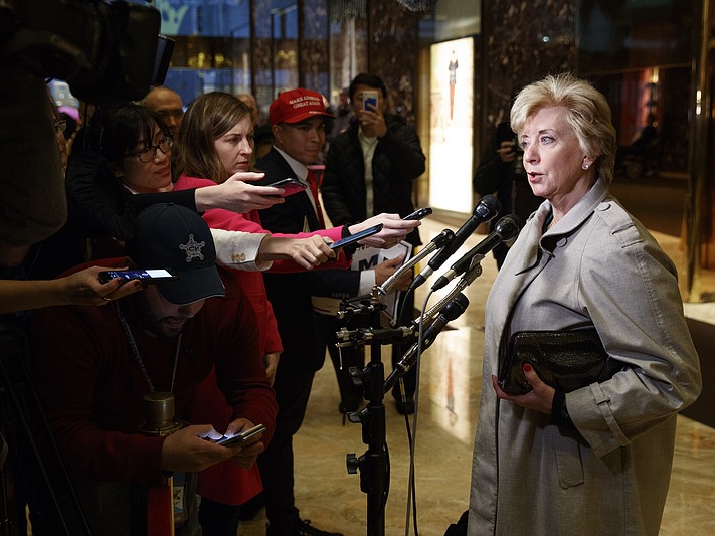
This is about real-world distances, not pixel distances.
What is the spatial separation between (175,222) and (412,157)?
8.47 feet

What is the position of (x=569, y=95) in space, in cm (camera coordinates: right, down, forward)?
(54, -44, 217)

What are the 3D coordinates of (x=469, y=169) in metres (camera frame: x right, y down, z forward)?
(1.27, -1.12, 9.72)

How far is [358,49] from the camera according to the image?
11307 mm

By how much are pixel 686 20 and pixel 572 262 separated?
216 inches

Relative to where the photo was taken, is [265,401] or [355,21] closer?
[265,401]

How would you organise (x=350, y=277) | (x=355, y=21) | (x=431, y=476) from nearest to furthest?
(x=350, y=277), (x=431, y=476), (x=355, y=21)

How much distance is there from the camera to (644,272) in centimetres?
201

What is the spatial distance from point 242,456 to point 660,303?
1.07m

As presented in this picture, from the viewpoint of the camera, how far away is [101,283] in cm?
185

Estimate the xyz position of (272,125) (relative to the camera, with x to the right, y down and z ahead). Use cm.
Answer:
(-35, -58, 347)

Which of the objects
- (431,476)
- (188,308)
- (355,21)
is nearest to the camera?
(188,308)

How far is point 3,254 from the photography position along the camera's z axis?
2.15m

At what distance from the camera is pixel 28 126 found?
1317 mm

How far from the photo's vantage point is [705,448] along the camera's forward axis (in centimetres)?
409

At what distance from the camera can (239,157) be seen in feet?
9.83

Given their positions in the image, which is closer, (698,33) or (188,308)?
(188,308)

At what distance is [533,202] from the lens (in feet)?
16.9

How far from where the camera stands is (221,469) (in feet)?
8.13

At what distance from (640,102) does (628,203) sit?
83cm

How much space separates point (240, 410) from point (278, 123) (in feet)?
4.95

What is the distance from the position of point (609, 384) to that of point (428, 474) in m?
1.97

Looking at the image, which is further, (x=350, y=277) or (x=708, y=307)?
(x=708, y=307)
